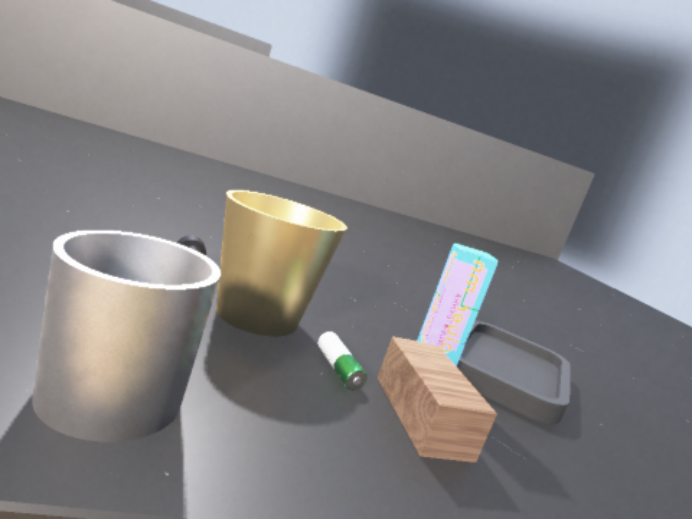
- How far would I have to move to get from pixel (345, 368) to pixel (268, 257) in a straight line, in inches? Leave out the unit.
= 3.3
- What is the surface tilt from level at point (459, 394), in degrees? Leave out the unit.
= 0
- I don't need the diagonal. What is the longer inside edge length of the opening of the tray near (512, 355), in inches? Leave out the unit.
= 4.8
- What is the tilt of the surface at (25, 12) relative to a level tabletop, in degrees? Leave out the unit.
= 90
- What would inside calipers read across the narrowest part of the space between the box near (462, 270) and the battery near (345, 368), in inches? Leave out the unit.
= 1.9
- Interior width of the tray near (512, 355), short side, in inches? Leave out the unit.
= 3.1
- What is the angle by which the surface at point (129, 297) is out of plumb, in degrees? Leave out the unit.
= 1
